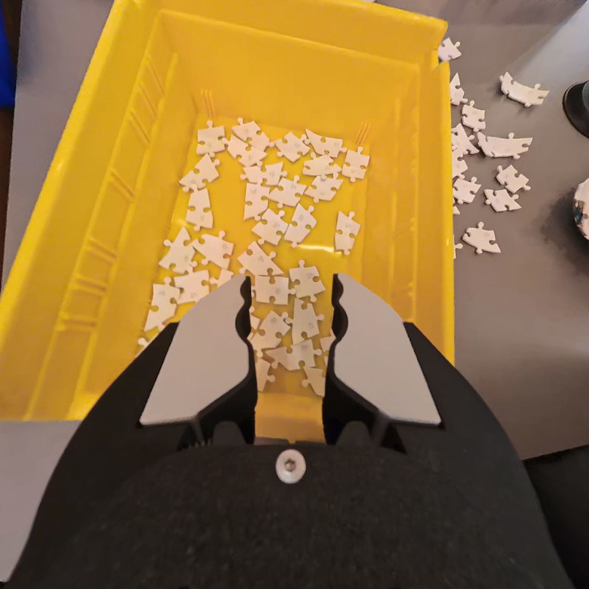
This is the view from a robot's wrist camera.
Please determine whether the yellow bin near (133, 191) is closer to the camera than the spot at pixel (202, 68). yes
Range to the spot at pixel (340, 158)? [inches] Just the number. 10.2
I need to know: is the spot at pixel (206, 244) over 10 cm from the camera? yes
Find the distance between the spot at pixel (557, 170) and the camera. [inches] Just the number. 11.3
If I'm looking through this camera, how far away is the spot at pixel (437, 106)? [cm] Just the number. 16.3
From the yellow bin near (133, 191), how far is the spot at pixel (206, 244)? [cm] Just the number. 6.5
